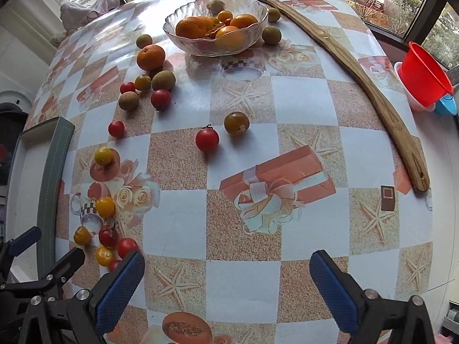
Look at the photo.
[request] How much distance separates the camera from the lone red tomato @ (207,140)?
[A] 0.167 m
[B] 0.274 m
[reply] A
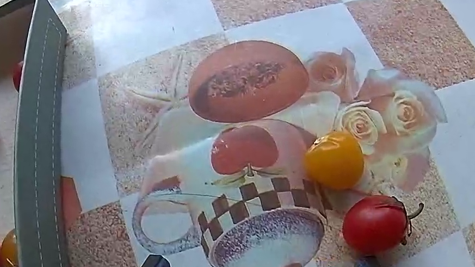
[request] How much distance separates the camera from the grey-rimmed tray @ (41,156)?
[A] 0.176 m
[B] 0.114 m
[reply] B
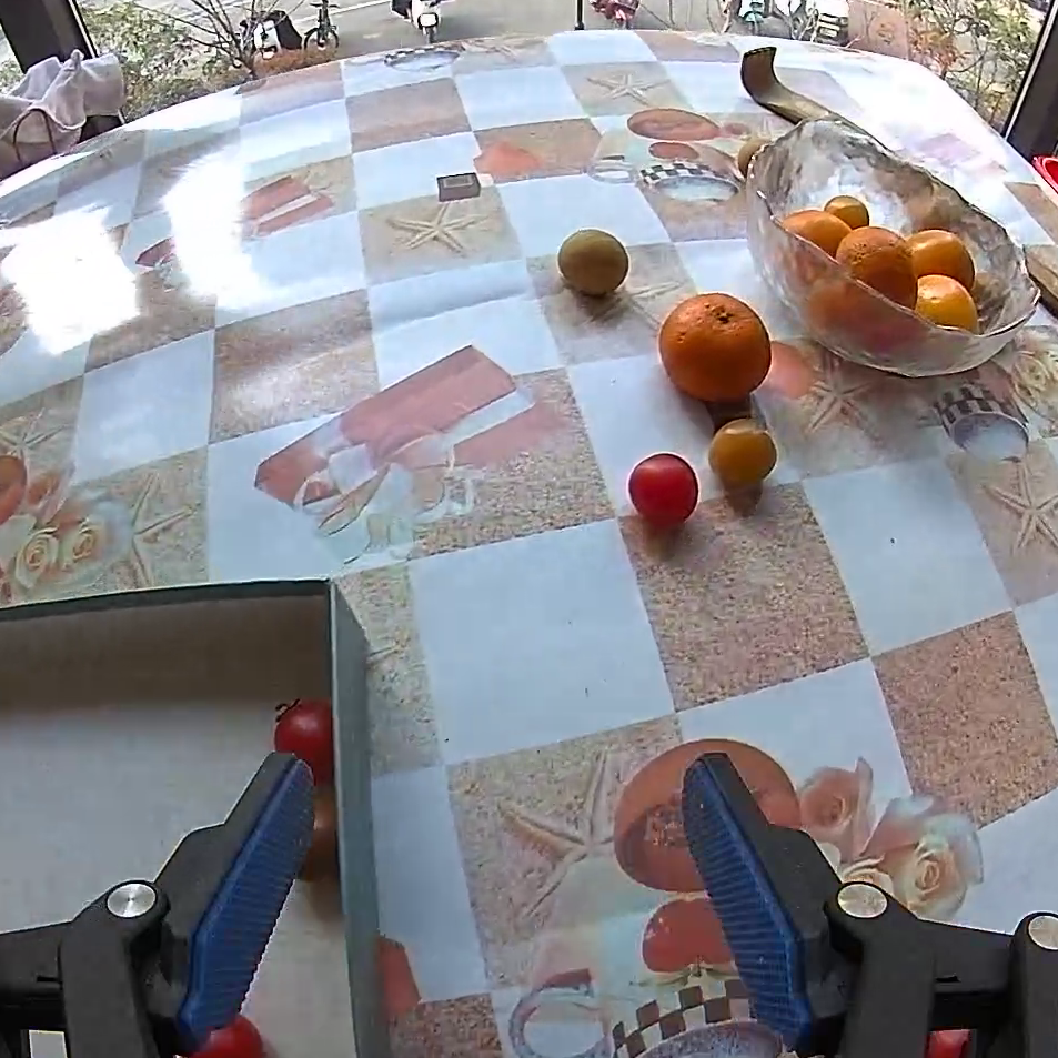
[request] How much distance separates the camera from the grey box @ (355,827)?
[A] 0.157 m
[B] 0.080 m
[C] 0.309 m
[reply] A
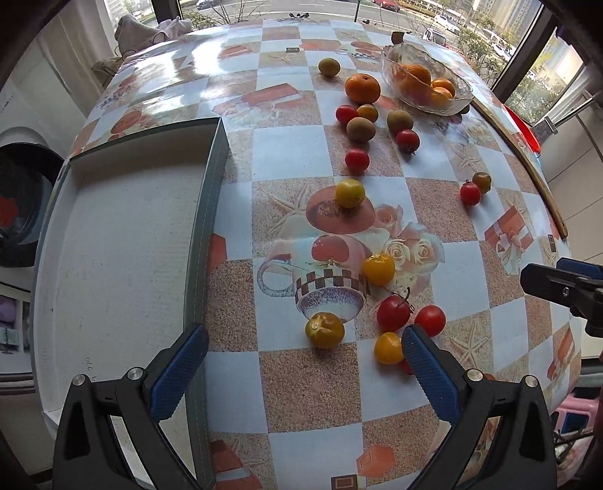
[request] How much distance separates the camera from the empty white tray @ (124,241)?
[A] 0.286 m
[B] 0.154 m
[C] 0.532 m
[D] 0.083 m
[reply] B
